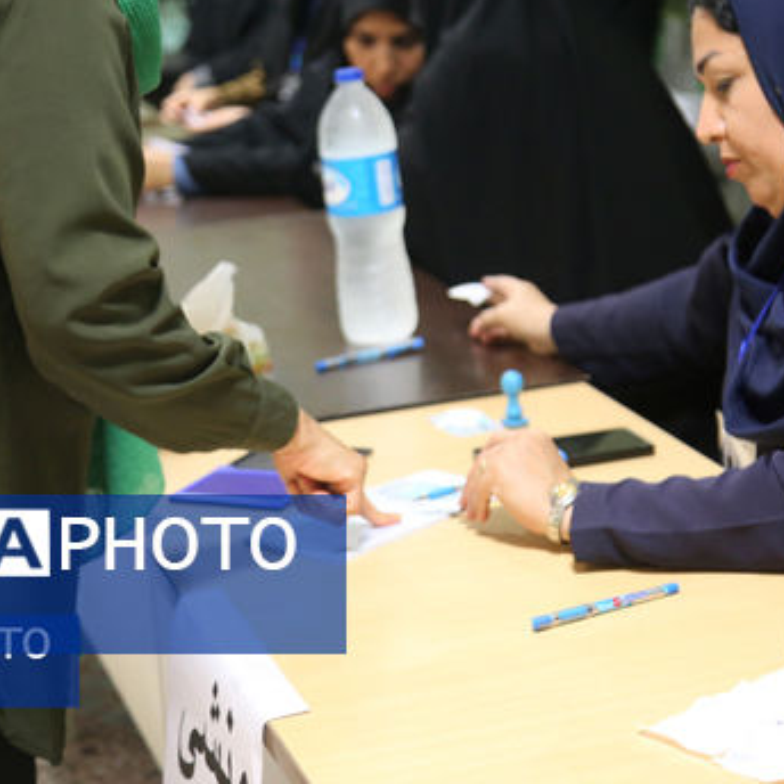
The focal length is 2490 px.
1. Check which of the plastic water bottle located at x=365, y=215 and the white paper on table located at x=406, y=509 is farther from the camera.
plastic water bottle
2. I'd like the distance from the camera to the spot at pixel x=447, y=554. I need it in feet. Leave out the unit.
7.7
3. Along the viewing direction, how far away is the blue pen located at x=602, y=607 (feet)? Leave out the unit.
7.2
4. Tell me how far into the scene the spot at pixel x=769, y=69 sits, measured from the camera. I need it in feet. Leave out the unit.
7.7
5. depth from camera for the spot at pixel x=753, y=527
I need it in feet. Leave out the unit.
7.3
